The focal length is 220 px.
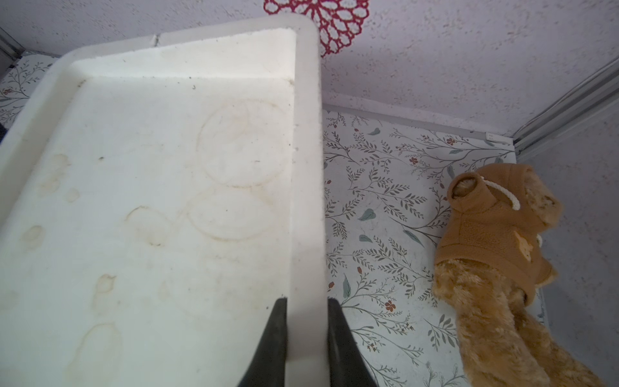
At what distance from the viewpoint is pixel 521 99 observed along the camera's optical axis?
393 millimetres

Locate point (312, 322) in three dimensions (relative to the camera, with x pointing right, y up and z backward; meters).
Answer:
(0.002, -0.044, -0.078)

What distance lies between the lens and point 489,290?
0.25 meters

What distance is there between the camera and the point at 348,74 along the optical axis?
1.399 feet

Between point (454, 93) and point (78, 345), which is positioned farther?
point (454, 93)

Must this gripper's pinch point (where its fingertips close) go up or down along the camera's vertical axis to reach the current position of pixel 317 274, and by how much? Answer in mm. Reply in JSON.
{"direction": "up", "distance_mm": 20}

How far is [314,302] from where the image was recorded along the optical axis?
0.08 meters

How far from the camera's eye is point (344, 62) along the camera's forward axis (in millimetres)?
406

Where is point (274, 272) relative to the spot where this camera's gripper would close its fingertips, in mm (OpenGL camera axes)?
(-17, 12, -14)

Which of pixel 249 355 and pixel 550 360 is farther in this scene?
pixel 550 360

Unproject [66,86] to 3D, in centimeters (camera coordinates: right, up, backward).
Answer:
(-17.3, 6.9, -15.5)

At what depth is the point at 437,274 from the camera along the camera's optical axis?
31.4cm

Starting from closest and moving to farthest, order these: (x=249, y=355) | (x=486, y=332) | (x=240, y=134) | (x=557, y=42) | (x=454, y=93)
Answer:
(x=249, y=355)
(x=240, y=134)
(x=486, y=332)
(x=557, y=42)
(x=454, y=93)

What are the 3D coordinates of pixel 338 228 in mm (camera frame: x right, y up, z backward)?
(53, -62, -371)

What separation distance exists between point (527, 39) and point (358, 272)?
0.40 meters

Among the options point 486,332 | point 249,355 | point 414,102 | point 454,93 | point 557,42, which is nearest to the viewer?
point 249,355

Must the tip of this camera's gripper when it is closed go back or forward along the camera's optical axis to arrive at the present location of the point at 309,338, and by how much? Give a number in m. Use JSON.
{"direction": "back", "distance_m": 0.020}

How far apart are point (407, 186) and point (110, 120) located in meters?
0.41

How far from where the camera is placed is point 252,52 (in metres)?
0.14

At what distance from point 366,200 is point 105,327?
0.35m

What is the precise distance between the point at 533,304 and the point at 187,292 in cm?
47.9

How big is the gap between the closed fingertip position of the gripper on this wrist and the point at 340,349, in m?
0.03

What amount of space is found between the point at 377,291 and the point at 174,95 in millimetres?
344

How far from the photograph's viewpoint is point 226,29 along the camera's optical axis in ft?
0.45

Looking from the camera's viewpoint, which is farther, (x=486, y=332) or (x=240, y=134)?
(x=486, y=332)

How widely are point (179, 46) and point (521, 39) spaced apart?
44.8 centimetres

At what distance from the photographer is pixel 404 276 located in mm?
345
